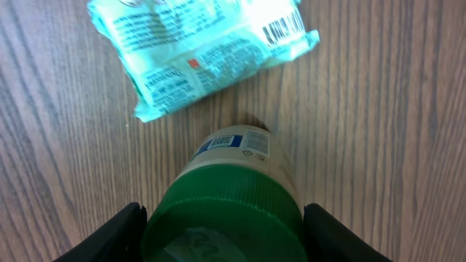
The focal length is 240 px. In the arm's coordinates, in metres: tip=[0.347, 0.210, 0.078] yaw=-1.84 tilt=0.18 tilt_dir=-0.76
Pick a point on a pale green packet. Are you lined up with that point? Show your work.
Pale green packet: at (193, 44)
Spot straight below the gripper: (230, 216)
Error right in the image ≈ -0.017 m
Error up in the image ≈ 0.069 m
Image right, in the arm's axes = (cos(yaw), sin(yaw)) = (cos(-1.84), sin(-1.84)) = (-0.266, -0.964)
Image up, in the arm's axes = (-sin(yaw), cos(yaw)) = (0.964, -0.266)
Move = error right × image right + error up × image up = -0.017 × (-0.266, -0.964) + 0.069 × (0.964, -0.266) = (0.071, -0.002) m
Goal = tip + move = (0.347, 0.210) + (0.071, -0.002) = (0.418, 0.208) m
Length of the move = √(0.071² + (-0.002)²) = 0.071 m
Lined up (within 0.02 m)? 0.071 ≥ 0.02, so no
